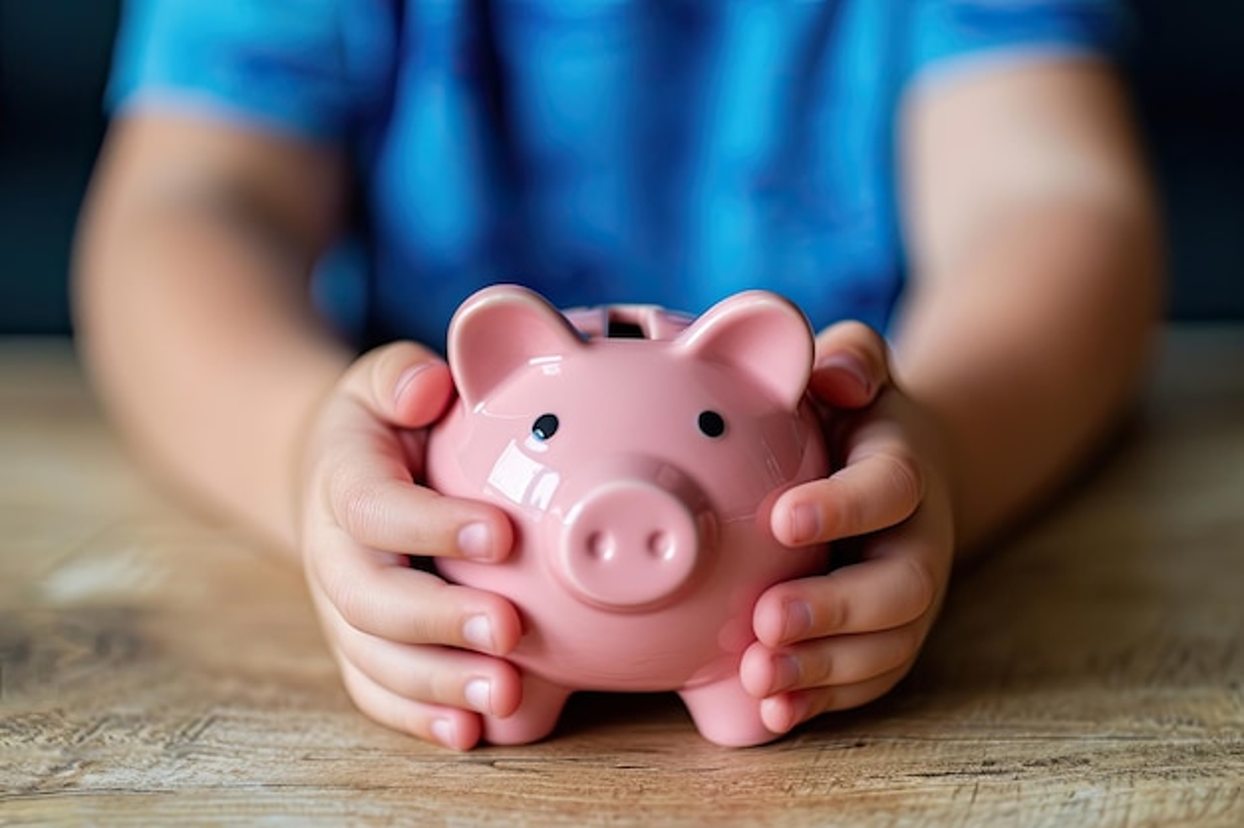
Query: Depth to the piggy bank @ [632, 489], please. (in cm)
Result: Roughly 49.4 cm.
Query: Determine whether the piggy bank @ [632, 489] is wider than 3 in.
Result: Yes.
